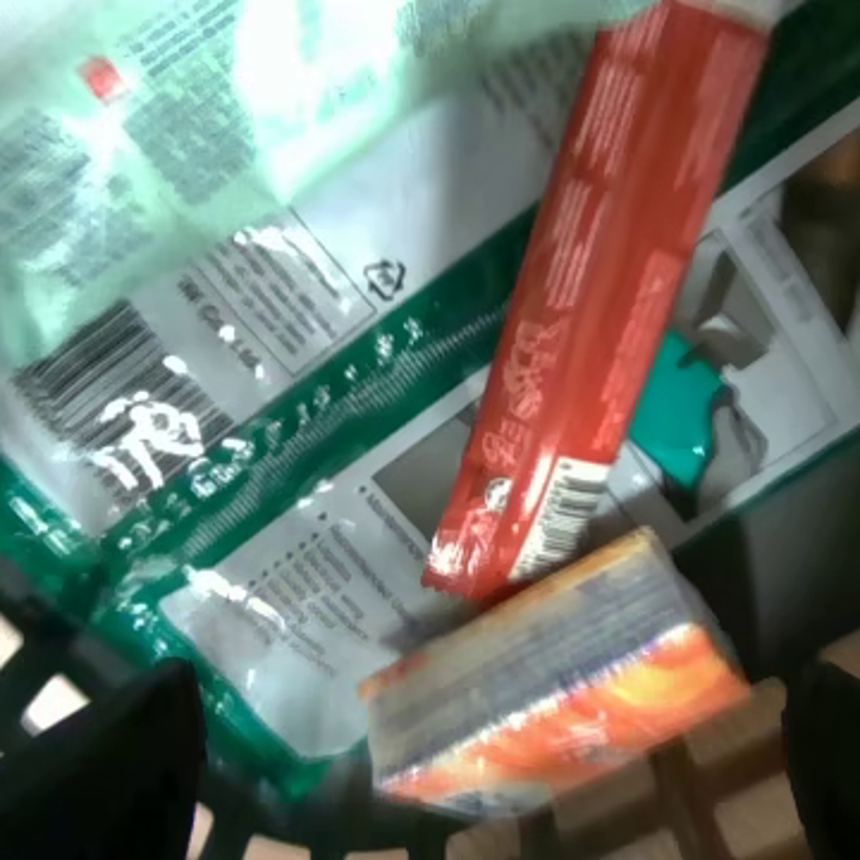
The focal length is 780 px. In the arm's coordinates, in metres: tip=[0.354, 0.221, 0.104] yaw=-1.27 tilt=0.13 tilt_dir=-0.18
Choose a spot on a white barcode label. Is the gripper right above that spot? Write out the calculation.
White barcode label: pixel (574, 488)
Spot straight below the gripper: (464, 482)
Offset right in the image ≈ 0.022 m
Offset up in the image ≈ 0.000 m
Image right, in the arm's axes = (cos(yaw), sin(yaw)) = (cos(-1.27), sin(-1.27)) = (0.296, -0.955)
Image up, in the arm's axes = (-sin(yaw), cos(yaw)) = (0.955, 0.296)
Move = offset right × image right + offset up × image up = 0.022 × (0.296, -0.955) + 0.000 × (0.955, 0.296) = (0.007, -0.021) m
New position = tip + move = (0.354, 0.221) + (0.007, -0.021) = (0.361, 0.200) m
Distance to move = √(0.007² + (-0.021)²) = 0.022 m
Lined up (within 0.02 m)? 0.022 ≥ 0.02, so no
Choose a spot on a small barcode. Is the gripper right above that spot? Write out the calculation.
Small barcode: pixel (113, 395)
Spot straight below the gripper: (464, 482)
Offset right in the image ≈ -0.072 m
Offset up in the image ≈ 0.016 m
Image right, in the arm's axes = (cos(yaw), sin(yaw)) = (cos(-1.27), sin(-1.27)) = (0.296, -0.955)
Image up, in the arm's axes = (-sin(yaw), cos(yaw)) = (0.955, 0.296)
Move = offset right × image right + offset up × image up = -0.072 × (0.296, -0.955) + 0.016 × (0.955, 0.296) = (-0.006, 0.073) m
New position = tip + move = (0.354, 0.221) + (-0.006, 0.073) = (0.348, 0.294) m
Distance to move = √((-0.006)² + 0.073²) = 0.073 m
Lined up (within 0.02 m)? 0.073 ≥ 0.02, so no
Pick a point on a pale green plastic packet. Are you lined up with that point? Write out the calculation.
Pale green plastic packet: pixel (144, 118)
Spot straight below the gripper: (464, 482)
Offset right in the image ≈ -0.054 m
Offset up in the image ≈ 0.069 m
Image right, in the arm's axes = (cos(yaw), sin(yaw)) = (cos(-1.27), sin(-1.27)) = (0.296, -0.955)
Image up, in the arm's axes = (-sin(yaw), cos(yaw)) = (0.955, 0.296)
Move = offset right × image right + offset up × image up = -0.054 × (0.296, -0.955) + 0.069 × (0.955, 0.296) = (0.050, 0.072) m
New position = tip + move = (0.354, 0.221) + (0.050, 0.072) = (0.404, 0.293) m
Distance to move = √(0.050² + 0.072²) = 0.088 m
Lined up (within 0.02 m)? 0.088 ≥ 0.02, so no
